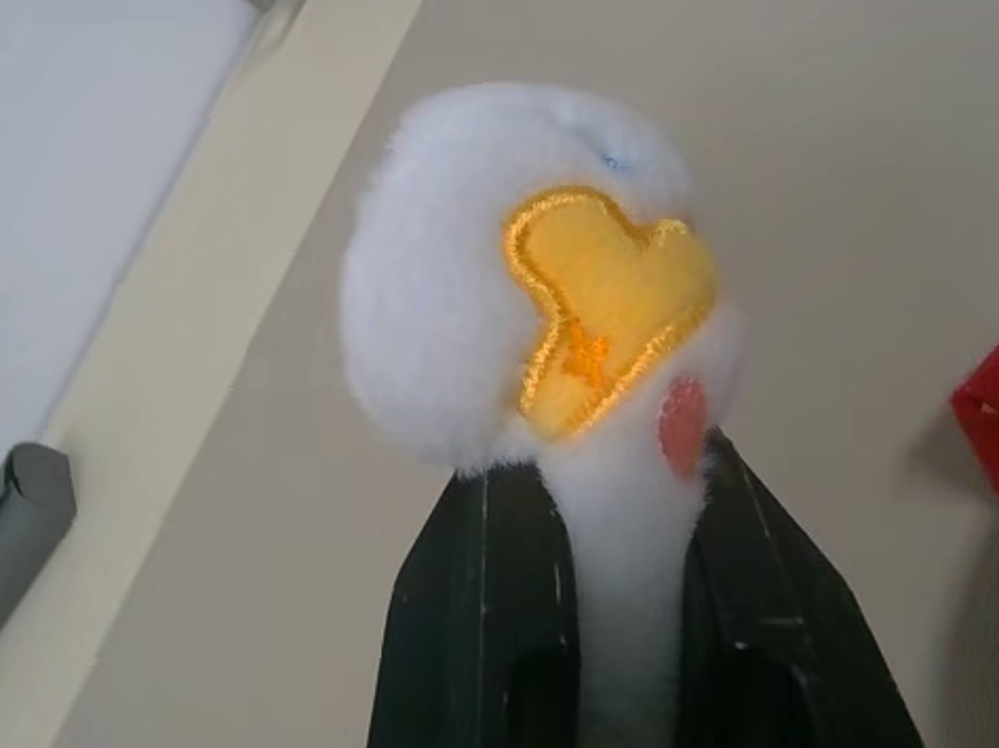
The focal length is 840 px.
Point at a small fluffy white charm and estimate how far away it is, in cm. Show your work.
Location: (538, 312)
Edges: (352, 390), (702, 452)
Span in the image = √((702 - 352)² + (452 - 390)²) = 355 px
Actual span ≈ 3.3 cm
Distance from the camera = focal length × actual span / span in the image = 840 × 3.3 / 355 = 7.8 cm
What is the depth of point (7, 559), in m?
0.440
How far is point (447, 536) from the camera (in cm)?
6.9
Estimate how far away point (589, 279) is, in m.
0.076
